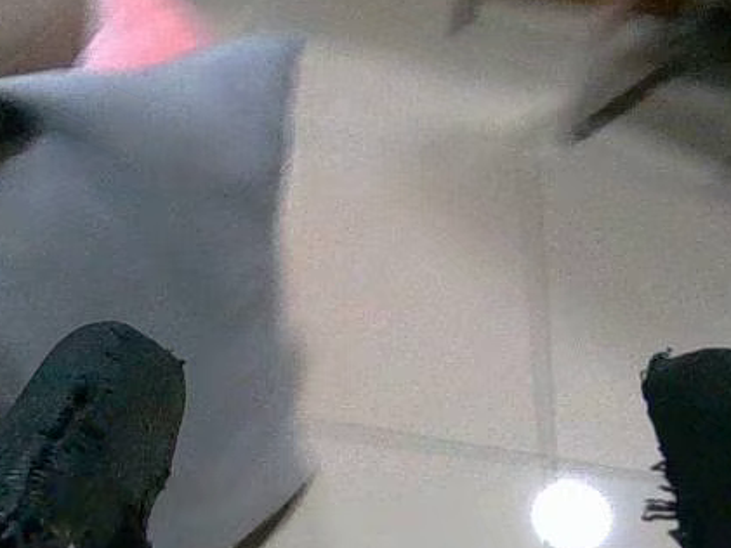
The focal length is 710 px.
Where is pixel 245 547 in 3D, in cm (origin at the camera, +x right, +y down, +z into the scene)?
(-11.0, 25.0, 63.5)

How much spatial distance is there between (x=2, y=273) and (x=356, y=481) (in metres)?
0.398

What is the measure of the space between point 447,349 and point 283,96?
401mm

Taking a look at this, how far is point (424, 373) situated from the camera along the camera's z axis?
31.06 inches

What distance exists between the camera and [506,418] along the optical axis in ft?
2.479

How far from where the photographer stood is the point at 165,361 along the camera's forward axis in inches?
3.81

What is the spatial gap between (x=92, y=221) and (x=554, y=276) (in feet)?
2.049

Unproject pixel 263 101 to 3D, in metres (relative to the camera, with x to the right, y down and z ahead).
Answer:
(-0.071, -0.119, 0.495)

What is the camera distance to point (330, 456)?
0.708m

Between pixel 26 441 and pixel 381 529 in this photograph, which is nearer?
pixel 26 441

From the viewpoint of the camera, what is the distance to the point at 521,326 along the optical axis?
0.846 metres

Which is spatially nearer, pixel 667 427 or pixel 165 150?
pixel 667 427

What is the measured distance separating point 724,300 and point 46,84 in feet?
2.675

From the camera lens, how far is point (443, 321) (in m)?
0.843

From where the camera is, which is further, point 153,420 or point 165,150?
point 165,150

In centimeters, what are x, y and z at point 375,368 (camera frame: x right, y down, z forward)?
(1.1, 10.7, 79.0)

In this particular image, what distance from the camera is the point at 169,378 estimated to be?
9.7cm

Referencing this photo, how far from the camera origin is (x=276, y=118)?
0.507 meters

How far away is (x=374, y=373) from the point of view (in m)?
0.784

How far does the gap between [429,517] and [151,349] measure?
2.037 feet

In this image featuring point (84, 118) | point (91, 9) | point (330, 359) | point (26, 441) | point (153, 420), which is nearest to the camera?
point (26, 441)

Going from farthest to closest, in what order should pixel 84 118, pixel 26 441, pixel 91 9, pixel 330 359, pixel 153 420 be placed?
1. pixel 330 359
2. pixel 91 9
3. pixel 84 118
4. pixel 153 420
5. pixel 26 441

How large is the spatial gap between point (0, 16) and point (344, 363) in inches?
18.21
